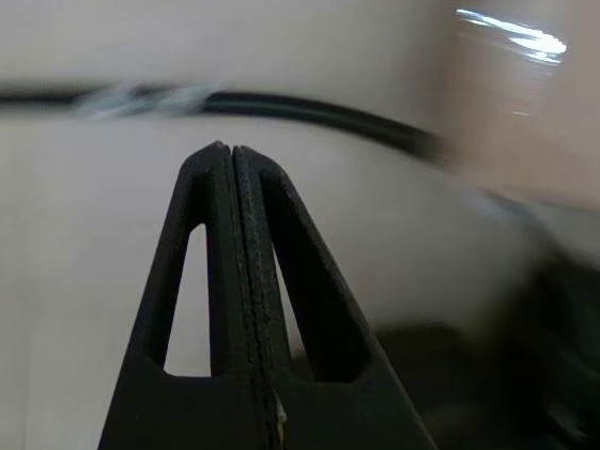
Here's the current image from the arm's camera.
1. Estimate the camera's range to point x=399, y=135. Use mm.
598 mm
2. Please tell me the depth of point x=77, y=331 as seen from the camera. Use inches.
29.3 in
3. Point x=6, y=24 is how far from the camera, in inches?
22.0 in
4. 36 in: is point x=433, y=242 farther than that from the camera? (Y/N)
N
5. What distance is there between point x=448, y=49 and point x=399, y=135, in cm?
7.8 cm
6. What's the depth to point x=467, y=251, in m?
0.657 m
